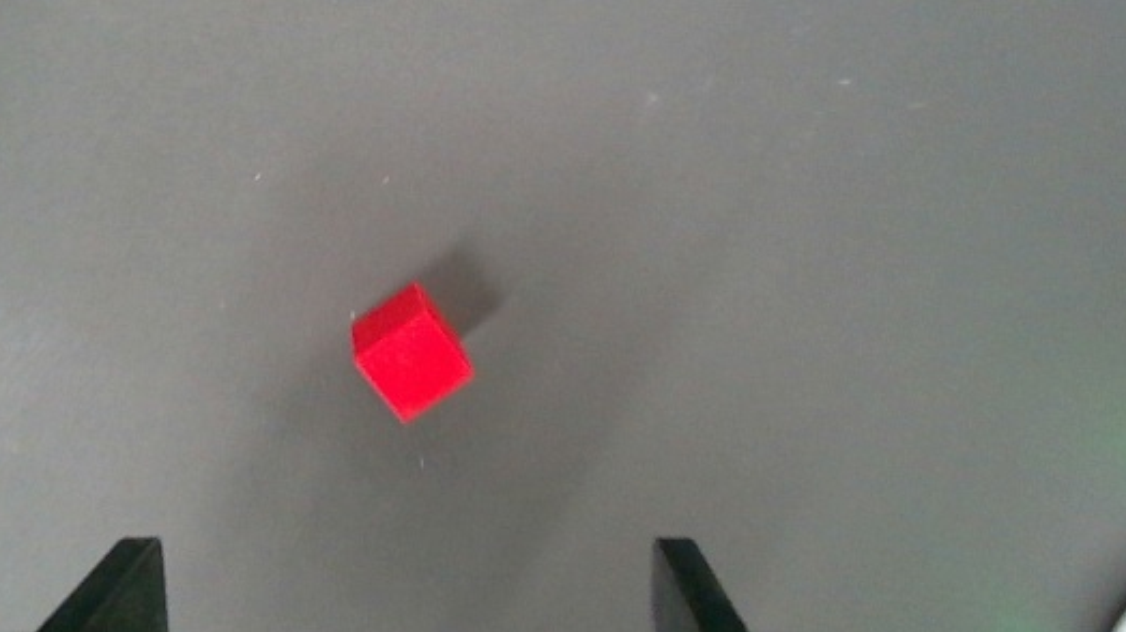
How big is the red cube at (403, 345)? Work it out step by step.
Physical size ≈ 4.5 cm
Edges: (379, 308), (439, 399)
Size in the image = sqrt((439 - 379)^2 + (399 - 308)^2) = 109 px
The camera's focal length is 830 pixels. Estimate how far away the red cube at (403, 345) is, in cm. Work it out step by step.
Distance from the camera = focal length * physical size / size in the image = 830 * 4.5 / 109 = 34.3 cm
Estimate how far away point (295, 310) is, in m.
0.346
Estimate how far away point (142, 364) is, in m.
0.345
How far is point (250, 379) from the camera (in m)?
0.353
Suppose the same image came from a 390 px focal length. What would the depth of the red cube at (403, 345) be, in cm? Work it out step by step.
Distance from the camera = focal length * physical size / size in the image = 390 * 4.5 / 109 = 16.1 cm
